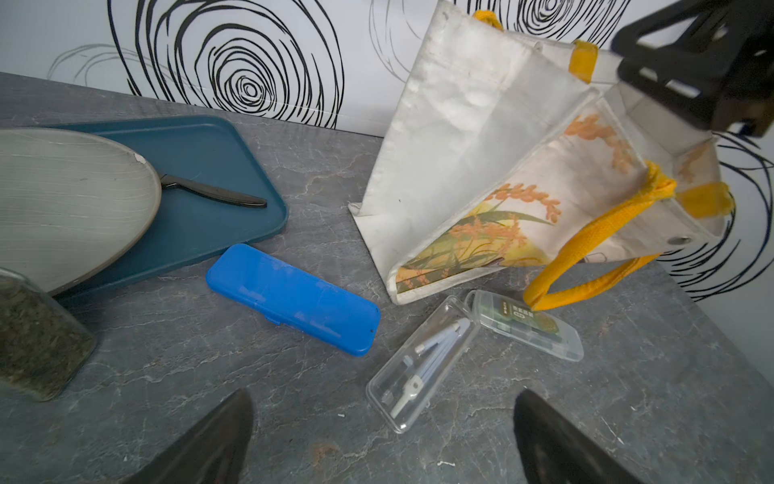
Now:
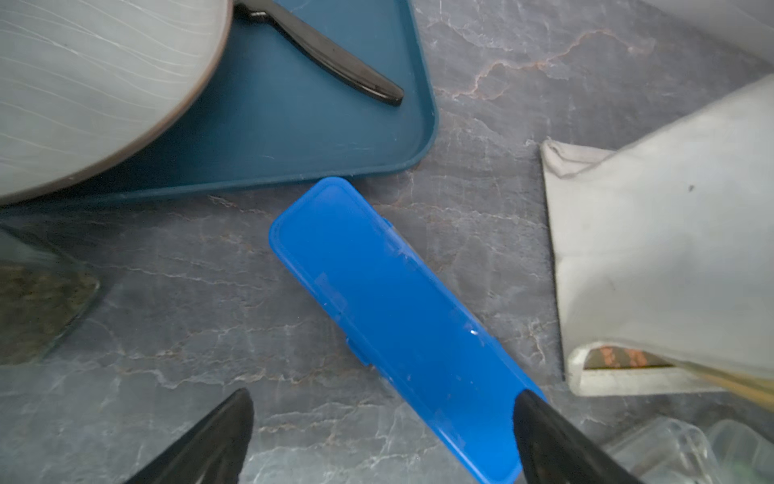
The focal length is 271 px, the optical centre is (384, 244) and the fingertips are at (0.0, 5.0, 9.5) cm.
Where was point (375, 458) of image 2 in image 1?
[299, 373]
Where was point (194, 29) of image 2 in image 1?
[135, 199]
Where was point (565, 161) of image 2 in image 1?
[360, 209]
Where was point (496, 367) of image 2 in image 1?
[348, 300]
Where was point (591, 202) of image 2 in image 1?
[375, 221]
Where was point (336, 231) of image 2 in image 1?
[245, 266]
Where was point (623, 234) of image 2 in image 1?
[392, 228]
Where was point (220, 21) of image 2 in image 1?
[154, 192]
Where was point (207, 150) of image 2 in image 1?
[154, 253]
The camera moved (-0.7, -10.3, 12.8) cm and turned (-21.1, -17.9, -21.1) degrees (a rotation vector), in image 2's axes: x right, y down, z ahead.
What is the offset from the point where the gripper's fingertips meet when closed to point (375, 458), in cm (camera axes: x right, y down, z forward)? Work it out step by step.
Same point in image 1: (299, 373)
Lens distortion: small
Without the rotation = (299, 373) rotated by (21.1, 17.9, 21.1) degrees = (371, 243)
Parallax in y = 243 - 458 = -215 px
Pixels from centre = 243 - 244 = -1 px
Depth = (focal length × move down - pixels from centre × move ahead) / parallax = (271 × (-10.3) - (-1) × 12.8) / (-215) = (-2791.3 - (-12.8)) / (-215) = -2778.5 / (-215) = 12.9 cm
Right of the camera ≈ -0.5 cm
Down from the camera ≈ 9.6 cm
Offset = (right, down, depth) - fingertips = (-0.5, 9.6, 12.9) - (0.0, 5.0, 9.5) = (-0.5, 4.6, 3.4) cm
Would closing now pinch that exact spot? no
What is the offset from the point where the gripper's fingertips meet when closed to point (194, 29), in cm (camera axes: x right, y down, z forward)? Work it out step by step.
Same point in image 1: (135, 199)
Lens distortion: small
Without the rotation = (135, 199) rotated by (21.1, 17.9, 21.1) degrees = (277, 32)
Parallax in x = 277 - 194 = 83 px
Pixels from centre = 277 - 384 = -107 px
Depth = (focal length × move right - pixels from centre × move ahead) / parallax = (271 × (-0.7) - (-107) × 12.8) / 83 = (-189.7 - (-1369.6)) / 83 = 1179.9 / 83 = 14.2 cm
Right of the camera ≈ -10.0 cm
Down from the camera ≈ -10.6 cm
Offset = (right, down, depth) - fingertips = (-10.0, -10.6, 14.2) - (0.0, 5.0, 9.5) = (-10.0, -15.6, 4.7) cm
Would closing now pinch that exact spot? no
